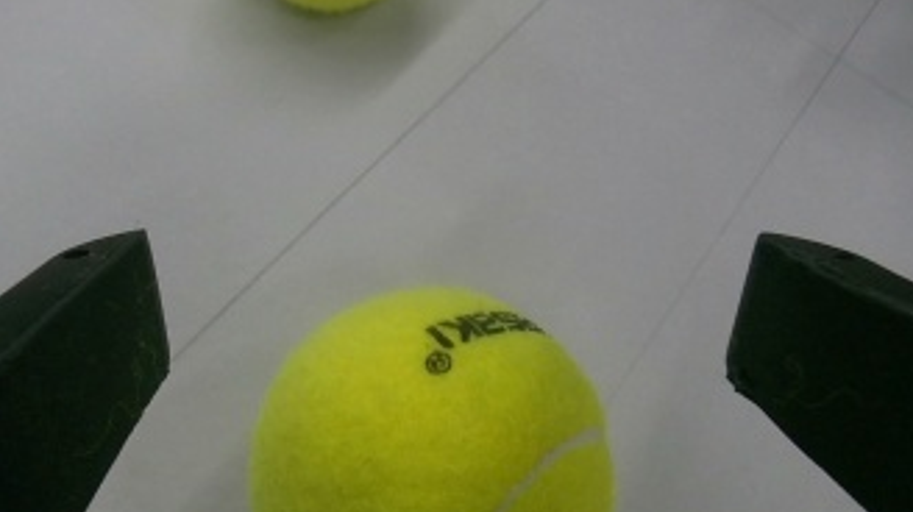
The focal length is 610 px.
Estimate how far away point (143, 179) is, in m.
0.165
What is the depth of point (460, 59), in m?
0.194
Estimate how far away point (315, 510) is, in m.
0.088
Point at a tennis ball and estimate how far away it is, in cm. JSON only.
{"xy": [432, 471], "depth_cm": 8.4}
